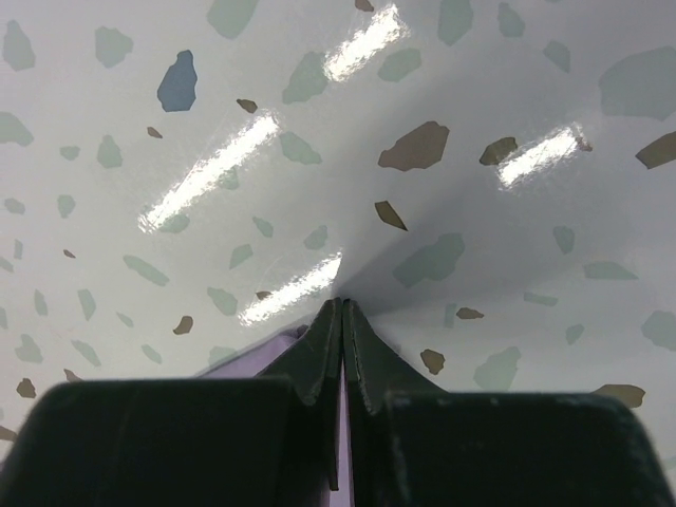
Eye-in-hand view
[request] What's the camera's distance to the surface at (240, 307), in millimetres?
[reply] 162 mm.
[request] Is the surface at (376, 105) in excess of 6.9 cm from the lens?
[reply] Yes.
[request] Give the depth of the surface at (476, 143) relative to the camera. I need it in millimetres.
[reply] 114 mm.
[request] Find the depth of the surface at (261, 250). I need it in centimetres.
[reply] 14.6 cm.
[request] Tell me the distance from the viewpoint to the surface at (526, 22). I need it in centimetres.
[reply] 9.8 cm.
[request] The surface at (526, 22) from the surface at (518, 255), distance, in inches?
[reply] 2.5 in.
